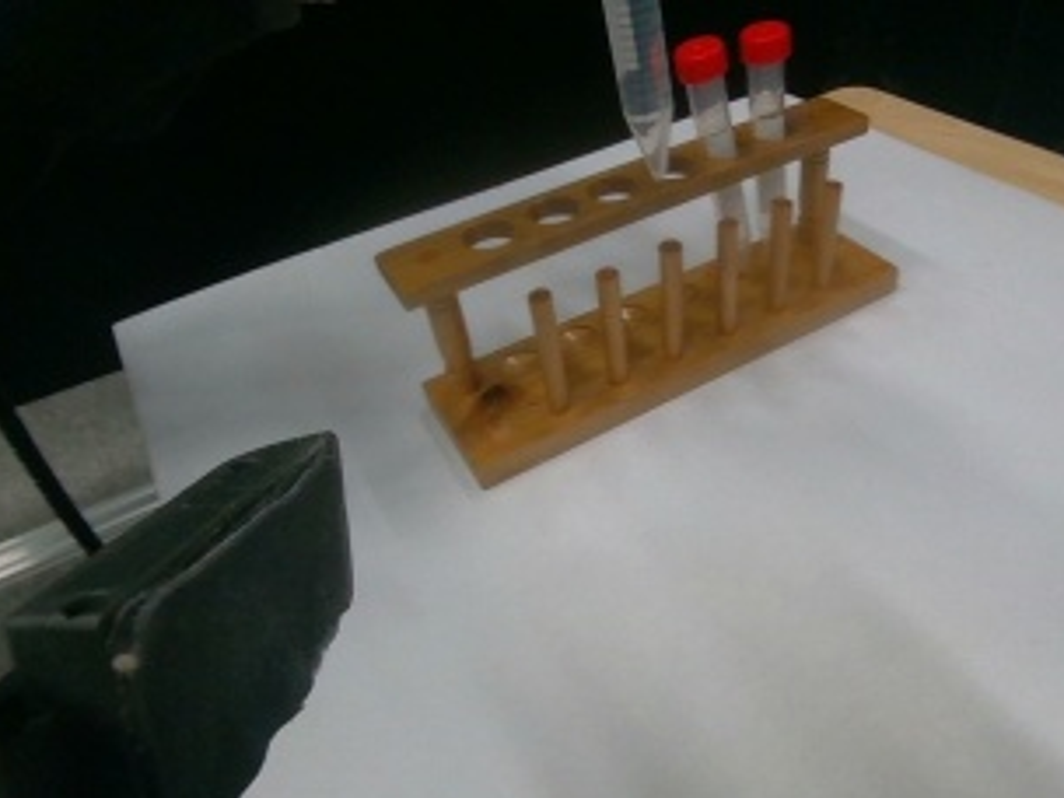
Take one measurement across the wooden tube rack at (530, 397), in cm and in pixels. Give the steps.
True size ≈ 19.4 cm
Edges: (446, 364), (839, 216)
Size in pixels = √((839 - 446)² + (364 - 216)²) = 420 px
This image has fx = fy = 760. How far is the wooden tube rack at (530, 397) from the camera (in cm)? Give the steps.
Depth = focal length · true size / size in pixels = 760 · 19.4 / 420 = 35.1 cm
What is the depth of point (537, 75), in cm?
114.0
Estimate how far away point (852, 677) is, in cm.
25.0
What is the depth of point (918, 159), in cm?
51.0
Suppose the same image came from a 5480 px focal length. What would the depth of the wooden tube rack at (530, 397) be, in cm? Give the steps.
Depth = focal length · true size / size in pixels = 5480 · 19.4 / 420 = 253.1 cm
